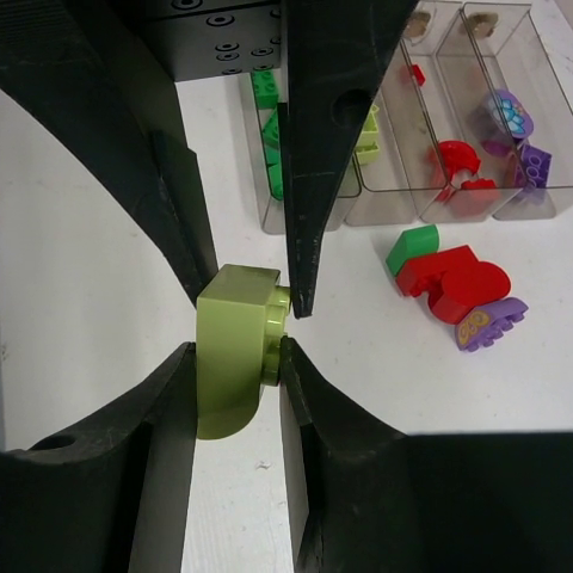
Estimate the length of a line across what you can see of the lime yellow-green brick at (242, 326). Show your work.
Actual size ≈ 5.1 cm
Edges: (239, 430), (244, 266)
Size in the image = √((244 - 239)² + (430 - 266)²) = 164 px
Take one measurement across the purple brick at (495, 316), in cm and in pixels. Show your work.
Actual size ≈ 6.3 cm
Edges: (459, 348), (516, 299)
Size in the image = √((516 - 459)² + (348 - 299)²) = 75 px
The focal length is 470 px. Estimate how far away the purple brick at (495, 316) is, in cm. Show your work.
Depth = focal length × actual size / size in the image = 470 × 6.3 / 75 = 39.5 cm
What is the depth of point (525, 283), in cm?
45.0
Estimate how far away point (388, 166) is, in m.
0.481
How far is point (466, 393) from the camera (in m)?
0.401
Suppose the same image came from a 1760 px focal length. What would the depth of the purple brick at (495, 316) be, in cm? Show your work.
Depth = focal length × actual size / size in the image = 1760 × 6.3 / 75 = 147.8 cm
